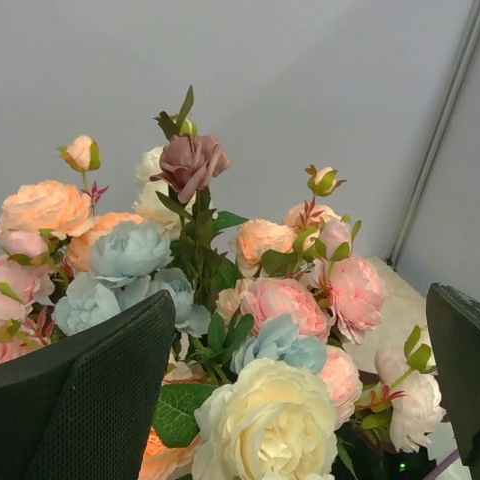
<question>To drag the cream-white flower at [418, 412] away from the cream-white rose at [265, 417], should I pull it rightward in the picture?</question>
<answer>yes</answer>
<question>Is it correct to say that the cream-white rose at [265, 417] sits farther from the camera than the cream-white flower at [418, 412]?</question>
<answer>no</answer>
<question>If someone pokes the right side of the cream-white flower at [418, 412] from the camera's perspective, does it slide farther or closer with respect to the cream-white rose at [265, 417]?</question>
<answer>closer</answer>
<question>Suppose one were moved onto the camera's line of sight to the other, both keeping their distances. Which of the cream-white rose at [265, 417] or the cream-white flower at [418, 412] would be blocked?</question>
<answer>the cream-white flower</answer>
